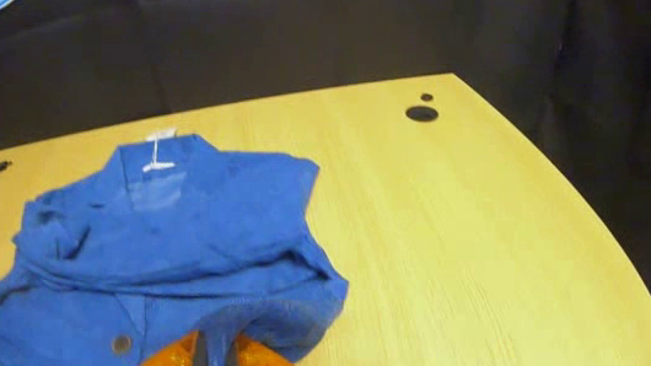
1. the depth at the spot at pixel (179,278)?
34.3 cm
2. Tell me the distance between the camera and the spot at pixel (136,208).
44.1 cm
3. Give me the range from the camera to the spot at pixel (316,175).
48.8 cm
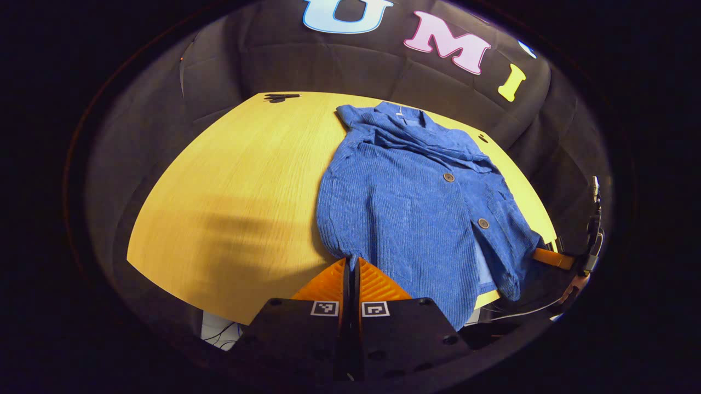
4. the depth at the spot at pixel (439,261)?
19.8 cm
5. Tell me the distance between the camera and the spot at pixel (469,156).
33.9 cm
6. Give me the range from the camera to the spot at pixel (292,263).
18.0 cm
